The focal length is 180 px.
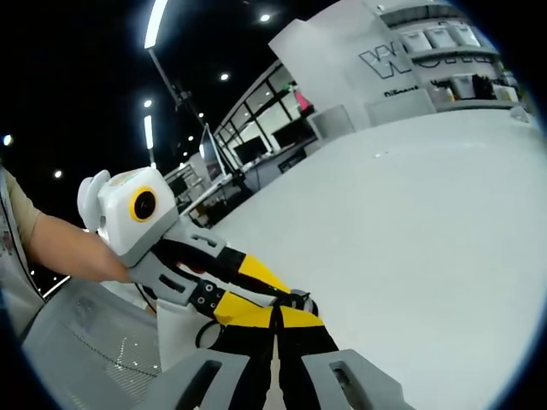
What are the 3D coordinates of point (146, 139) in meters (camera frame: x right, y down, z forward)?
(-2.386, -1.437, 2.484)

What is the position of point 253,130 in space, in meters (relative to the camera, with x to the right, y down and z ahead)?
(-0.548, -2.139, 4.053)

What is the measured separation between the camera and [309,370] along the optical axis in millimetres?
44

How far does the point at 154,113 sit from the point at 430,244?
3424 mm

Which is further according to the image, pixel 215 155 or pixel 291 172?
pixel 291 172

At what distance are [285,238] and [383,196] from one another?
16.1cm

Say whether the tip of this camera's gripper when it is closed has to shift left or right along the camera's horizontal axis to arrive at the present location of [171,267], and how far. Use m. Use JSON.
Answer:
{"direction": "left", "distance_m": 0.092}

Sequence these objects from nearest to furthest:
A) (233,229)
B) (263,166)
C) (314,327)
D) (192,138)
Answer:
(314,327), (233,229), (263,166), (192,138)

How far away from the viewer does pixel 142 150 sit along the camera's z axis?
2866mm

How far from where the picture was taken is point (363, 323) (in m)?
0.10

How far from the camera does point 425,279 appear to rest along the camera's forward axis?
97 mm

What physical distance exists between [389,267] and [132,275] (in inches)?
8.58

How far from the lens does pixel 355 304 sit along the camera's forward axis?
0.392ft

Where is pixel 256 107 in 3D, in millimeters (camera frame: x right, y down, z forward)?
(-434, -2533, 3588)

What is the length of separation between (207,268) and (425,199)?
0.853ft

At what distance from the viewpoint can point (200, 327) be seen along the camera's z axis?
0.18m

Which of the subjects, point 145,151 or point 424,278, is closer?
point 424,278

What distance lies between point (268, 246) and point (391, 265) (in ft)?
0.61

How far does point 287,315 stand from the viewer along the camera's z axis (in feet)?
0.29

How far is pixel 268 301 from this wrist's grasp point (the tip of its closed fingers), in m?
0.06

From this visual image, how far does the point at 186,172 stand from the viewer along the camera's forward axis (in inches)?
171.82

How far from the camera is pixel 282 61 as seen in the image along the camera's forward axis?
1862mm

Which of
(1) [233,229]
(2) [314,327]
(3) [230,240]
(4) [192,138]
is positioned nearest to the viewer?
(2) [314,327]

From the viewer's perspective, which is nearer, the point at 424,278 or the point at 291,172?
the point at 424,278

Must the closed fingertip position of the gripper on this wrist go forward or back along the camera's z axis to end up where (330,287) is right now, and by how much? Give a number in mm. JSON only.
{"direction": "forward", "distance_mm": 25}

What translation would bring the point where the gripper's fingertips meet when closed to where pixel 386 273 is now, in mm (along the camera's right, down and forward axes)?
(90, -14, 1)

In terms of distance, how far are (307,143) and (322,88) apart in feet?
2.73
